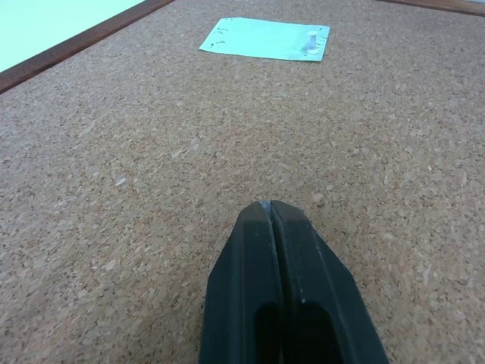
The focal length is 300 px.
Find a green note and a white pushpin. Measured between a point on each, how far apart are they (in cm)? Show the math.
Green note: pixel (265, 39), depth ~ 18.9 cm
White pushpin: pixel (312, 45), depth ~ 18.1 cm
Offset in the image plane ~ 2.9 cm
Depth offset = 18.9 - 18.1 = 0.8 cm
Total distance = sqrt(offset in the image plane**2 + depth offset**2) = sqrt(2.9**2 + 0.8**2) = 3.0 cm
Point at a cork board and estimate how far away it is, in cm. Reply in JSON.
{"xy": [151, 152], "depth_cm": 12.9}
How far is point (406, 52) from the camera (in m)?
0.17
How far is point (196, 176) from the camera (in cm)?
11.9
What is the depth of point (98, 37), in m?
0.20
